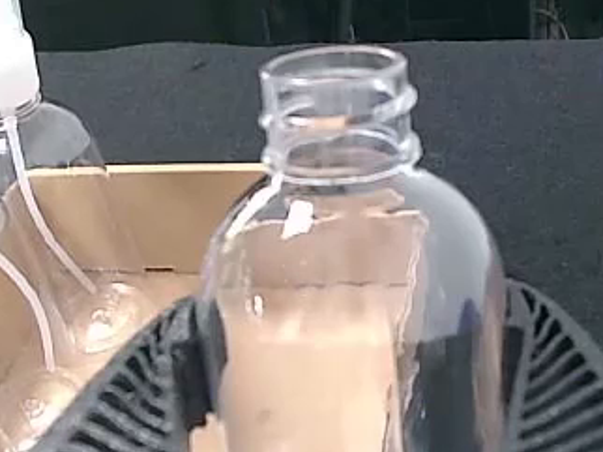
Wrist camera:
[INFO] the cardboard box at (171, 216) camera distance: 13 inches.
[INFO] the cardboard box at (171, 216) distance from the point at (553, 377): 9 inches.
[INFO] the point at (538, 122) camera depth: 15 inches.
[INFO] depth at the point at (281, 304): 4 inches.
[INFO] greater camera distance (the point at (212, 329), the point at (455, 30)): The point at (455, 30).
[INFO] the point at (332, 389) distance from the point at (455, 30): 80 inches.
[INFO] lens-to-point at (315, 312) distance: 4 inches.
